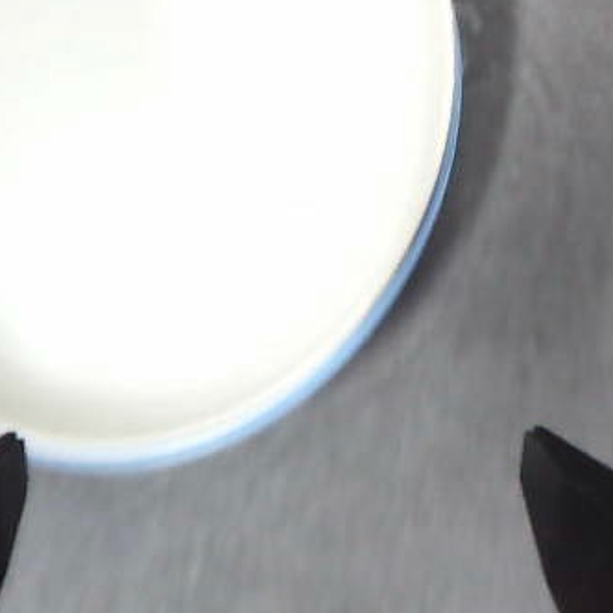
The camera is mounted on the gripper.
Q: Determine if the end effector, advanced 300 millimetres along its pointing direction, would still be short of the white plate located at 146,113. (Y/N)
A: N
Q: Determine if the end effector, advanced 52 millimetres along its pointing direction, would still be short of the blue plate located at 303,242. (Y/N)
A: Y
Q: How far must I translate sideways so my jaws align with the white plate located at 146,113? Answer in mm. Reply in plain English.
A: Measured left/right from the fingertips, the white plate located at 146,113 sits 41 millimetres left.
